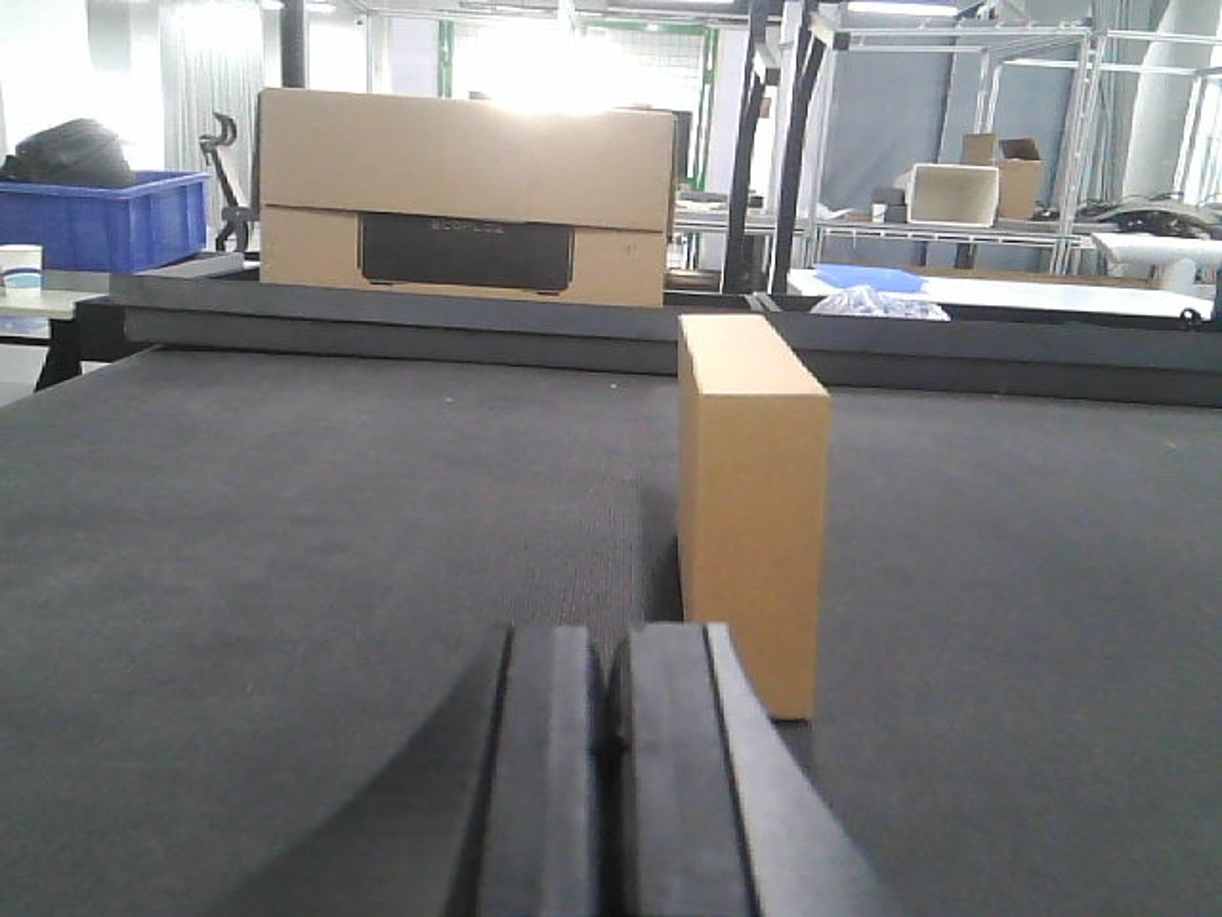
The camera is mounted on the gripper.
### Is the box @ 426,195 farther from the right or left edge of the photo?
Right.

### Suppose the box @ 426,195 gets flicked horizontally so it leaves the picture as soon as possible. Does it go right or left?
Left.

